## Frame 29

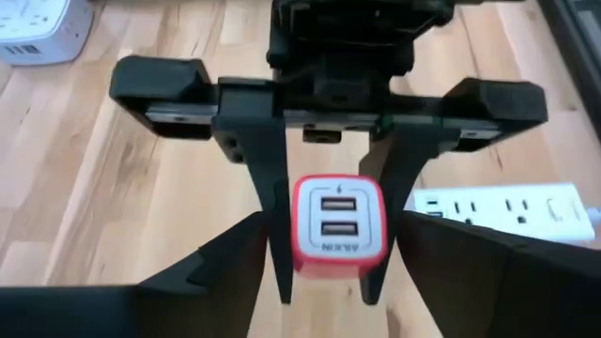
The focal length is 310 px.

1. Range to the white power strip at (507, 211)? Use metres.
approx. 0.236 m
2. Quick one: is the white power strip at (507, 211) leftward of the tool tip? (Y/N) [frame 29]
N
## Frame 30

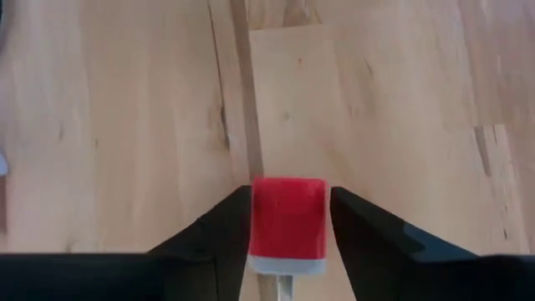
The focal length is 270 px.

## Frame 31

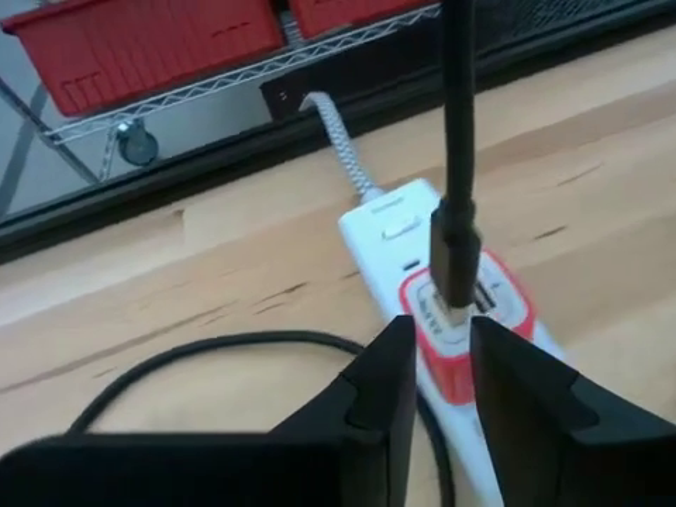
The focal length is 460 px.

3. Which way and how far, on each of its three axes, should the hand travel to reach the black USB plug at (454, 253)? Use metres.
0.003 m to the right, then 0.019 m up, then 0.007 m forward
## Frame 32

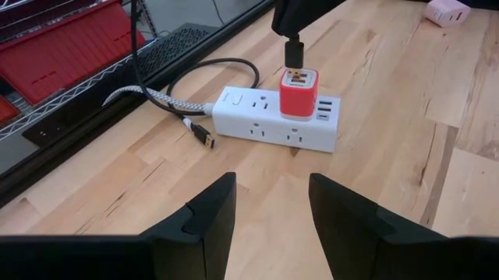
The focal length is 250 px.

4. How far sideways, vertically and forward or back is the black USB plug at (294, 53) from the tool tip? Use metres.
0.023 m to the right, then 0.054 m up, then 0.115 m forward
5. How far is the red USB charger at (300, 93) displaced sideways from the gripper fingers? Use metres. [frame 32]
0.032 m to the right
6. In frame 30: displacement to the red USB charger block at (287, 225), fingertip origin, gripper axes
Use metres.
0.003 m to the left, then 0.007 m down, then 0.007 m back
